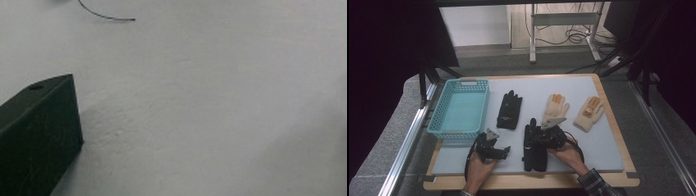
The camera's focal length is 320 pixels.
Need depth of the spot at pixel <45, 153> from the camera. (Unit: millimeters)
77
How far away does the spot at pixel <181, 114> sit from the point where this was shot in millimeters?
102
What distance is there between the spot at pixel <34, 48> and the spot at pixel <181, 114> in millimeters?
58
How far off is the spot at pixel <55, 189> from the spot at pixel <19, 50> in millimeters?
52
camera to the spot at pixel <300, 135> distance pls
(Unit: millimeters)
97
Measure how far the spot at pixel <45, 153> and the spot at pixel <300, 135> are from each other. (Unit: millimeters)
73
